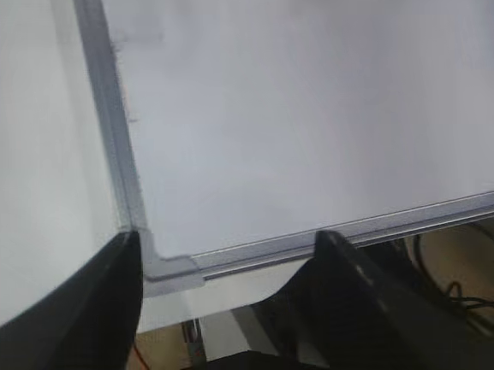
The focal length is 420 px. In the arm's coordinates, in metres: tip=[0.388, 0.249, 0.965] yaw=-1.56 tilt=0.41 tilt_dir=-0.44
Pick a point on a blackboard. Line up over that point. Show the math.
Blackboard: pixel (288, 131)
Going straight down, the gripper lands at: (178, 199)
Offset right in the image ~ 0.075 m
Offset up in the image ~ 0.046 m
Image right, in the arm's axes = (cos(yaw), sin(yaw)) = (cos(-1.56), sin(-1.56)) = (0.011, -1.000)
Image up, in the arm's axes = (-sin(yaw), cos(yaw)) = (1.000, 0.011)
Move = offset right * image right + offset up * image up = 0.075 * (0.011, -1.000) + 0.046 * (1.000, 0.011) = (0.047, -0.074) m
New position = tip + move = (0.388, 0.249) + (0.047, -0.074) = (0.435, 0.175) m
Distance to move = sqrt(0.047**2 + (-0.074)**2) = 0.088 m
Lined up already (within 0.02 m)? 0.088 >= 0.02, so no
